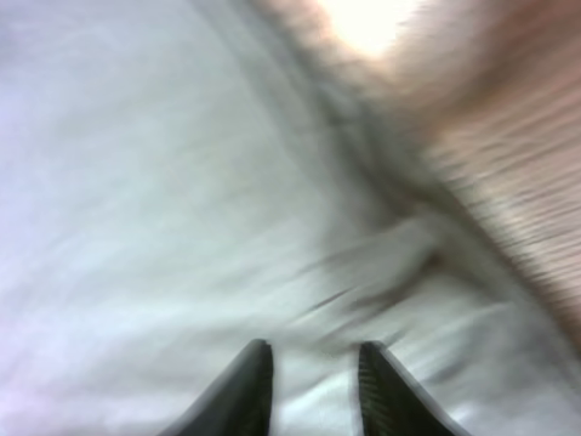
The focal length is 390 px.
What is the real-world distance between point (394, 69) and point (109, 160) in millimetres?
118

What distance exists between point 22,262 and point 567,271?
0.266 metres

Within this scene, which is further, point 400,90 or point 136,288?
point 136,288

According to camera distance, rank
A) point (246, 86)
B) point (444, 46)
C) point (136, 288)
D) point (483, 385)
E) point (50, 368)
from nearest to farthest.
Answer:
point (444, 46)
point (246, 86)
point (483, 385)
point (136, 288)
point (50, 368)

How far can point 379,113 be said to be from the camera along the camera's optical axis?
0.367 feet

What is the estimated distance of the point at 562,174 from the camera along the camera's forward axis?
0.333 ft

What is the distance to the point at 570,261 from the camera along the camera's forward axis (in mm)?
113

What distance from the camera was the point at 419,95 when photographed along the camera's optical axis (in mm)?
105

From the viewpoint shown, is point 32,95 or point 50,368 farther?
point 50,368

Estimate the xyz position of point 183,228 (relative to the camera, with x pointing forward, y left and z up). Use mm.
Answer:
(168, 44, -5)

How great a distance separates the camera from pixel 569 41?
3.40 inches

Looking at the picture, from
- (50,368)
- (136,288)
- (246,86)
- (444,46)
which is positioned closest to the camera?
(444,46)

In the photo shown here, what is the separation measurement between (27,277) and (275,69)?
0.694 feet

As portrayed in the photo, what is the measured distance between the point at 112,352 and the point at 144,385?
3.1cm

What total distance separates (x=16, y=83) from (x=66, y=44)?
0.117 ft

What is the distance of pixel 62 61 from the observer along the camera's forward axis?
0.475ft

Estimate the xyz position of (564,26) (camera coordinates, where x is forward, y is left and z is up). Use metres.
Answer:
(0.085, -0.063, 0.044)

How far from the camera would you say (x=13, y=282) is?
251 millimetres

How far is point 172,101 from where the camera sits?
136 mm

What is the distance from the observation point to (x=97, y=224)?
0.618 ft

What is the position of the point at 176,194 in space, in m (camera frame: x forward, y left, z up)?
(0.159, 0.045, 0.009)

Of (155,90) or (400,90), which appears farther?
(155,90)

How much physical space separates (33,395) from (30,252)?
0.194 meters
